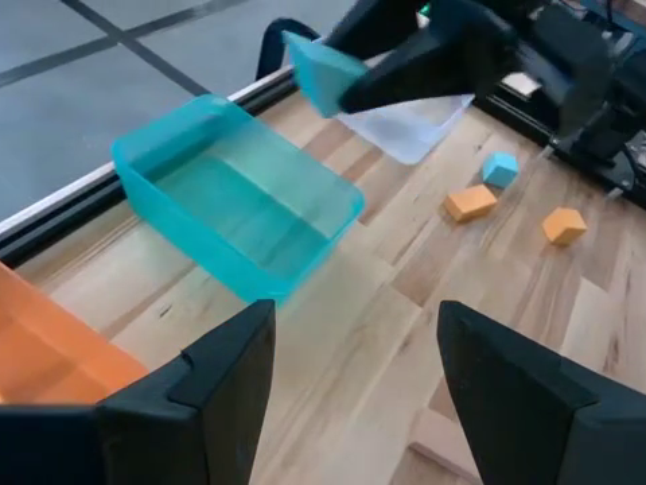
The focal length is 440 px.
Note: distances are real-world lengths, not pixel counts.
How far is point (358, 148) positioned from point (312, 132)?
0.186ft

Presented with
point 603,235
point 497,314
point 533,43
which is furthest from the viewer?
point 603,235

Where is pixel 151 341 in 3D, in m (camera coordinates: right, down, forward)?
(-0.128, 0.074, 0.325)

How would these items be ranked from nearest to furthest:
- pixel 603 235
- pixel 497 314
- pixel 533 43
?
pixel 533 43, pixel 497 314, pixel 603 235

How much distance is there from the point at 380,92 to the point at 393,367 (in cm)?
22.5

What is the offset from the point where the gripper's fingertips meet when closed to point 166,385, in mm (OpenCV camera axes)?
(-34, 1, -45)

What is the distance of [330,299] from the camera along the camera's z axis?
15.18 inches

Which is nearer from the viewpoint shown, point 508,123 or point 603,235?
point 603,235

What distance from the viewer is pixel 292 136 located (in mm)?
499

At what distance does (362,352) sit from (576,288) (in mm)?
270

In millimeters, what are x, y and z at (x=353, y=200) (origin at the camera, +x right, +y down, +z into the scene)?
(27, -37, 383)

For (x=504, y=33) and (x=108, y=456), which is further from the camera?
(x=504, y=33)

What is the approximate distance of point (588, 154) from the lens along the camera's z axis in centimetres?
60.1

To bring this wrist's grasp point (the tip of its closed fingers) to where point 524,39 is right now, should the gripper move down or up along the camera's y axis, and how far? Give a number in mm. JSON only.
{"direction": "up", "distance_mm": 126}

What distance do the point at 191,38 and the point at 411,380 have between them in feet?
6.813

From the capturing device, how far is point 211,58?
1.960 m

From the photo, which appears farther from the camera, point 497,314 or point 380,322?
point 497,314

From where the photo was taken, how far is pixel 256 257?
0.388 m

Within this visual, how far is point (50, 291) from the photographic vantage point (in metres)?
0.328

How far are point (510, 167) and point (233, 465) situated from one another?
0.527 meters

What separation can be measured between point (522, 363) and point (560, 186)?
0.589m

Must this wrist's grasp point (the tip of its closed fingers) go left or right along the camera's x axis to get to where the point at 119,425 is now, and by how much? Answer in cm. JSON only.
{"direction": "left", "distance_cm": 2.9}

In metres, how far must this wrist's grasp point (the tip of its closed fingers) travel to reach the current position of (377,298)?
0.293

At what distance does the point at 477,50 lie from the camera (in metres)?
0.234

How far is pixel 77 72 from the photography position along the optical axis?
168.3 cm

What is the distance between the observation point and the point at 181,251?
0.376m

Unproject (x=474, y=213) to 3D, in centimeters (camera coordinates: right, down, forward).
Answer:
(17.0, -3.2, 48.8)
